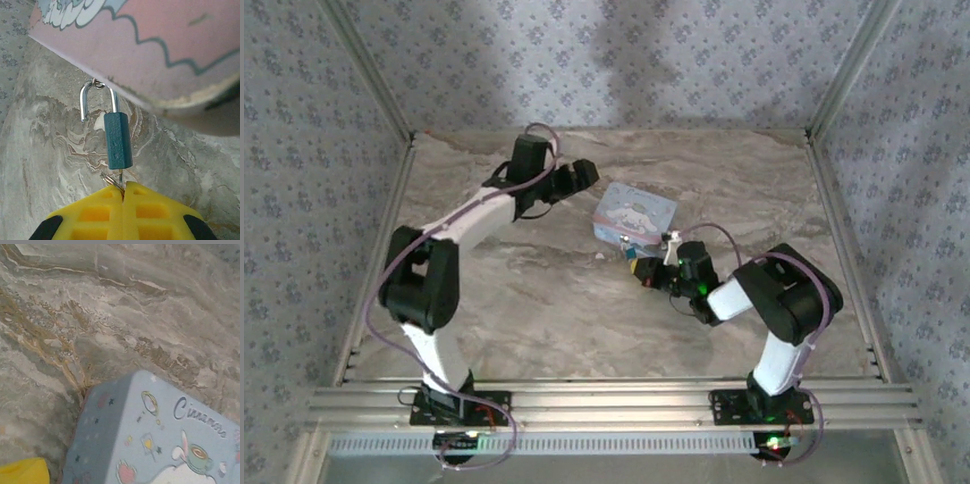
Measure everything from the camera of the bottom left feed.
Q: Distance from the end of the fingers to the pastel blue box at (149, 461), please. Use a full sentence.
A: The gap from the gripper tips to the pastel blue box at (149, 461) is around 10.1 centimetres.
